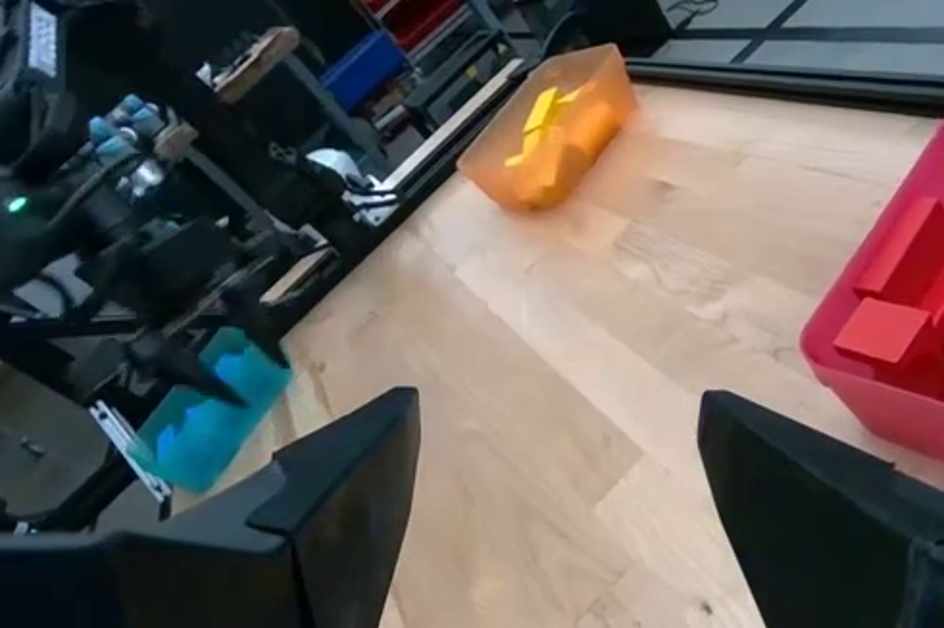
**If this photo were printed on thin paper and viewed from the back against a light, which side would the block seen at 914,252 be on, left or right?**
left

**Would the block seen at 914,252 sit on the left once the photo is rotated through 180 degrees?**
yes

